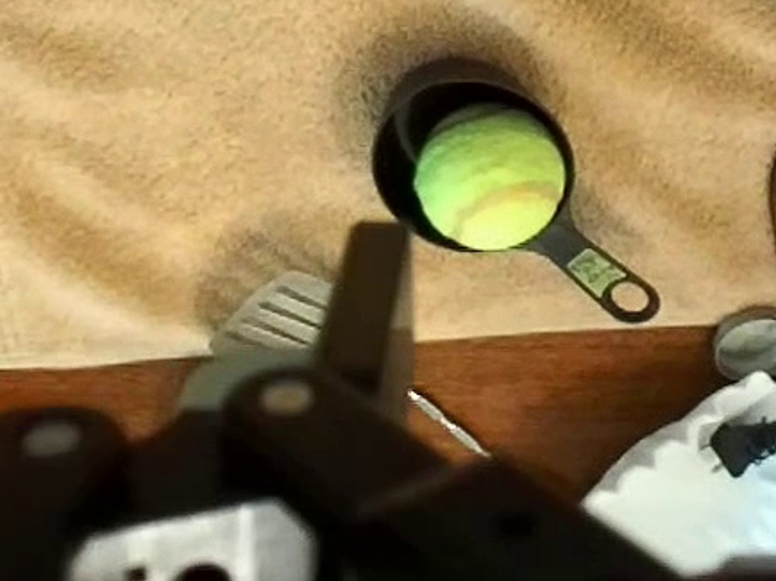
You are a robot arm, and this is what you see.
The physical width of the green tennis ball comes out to six centimetres.
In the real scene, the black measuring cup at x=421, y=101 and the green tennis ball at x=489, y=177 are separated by five centimetres, point to point.
